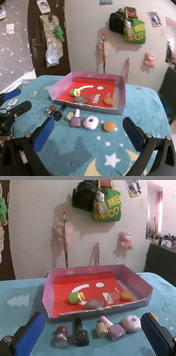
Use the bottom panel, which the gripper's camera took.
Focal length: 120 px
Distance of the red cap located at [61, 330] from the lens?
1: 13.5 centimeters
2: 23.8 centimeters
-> 2
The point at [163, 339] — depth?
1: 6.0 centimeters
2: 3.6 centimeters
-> 1
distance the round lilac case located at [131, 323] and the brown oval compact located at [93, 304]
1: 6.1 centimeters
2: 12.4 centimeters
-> 2
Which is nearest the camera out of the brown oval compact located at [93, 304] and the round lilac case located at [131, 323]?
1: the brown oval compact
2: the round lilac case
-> 2
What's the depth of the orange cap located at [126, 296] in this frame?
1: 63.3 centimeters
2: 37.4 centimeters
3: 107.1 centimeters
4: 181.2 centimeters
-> 2
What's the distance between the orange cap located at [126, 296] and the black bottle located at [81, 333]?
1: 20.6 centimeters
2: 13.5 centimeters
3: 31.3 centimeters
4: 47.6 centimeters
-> 1
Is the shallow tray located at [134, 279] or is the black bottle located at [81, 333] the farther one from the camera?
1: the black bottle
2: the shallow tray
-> 2
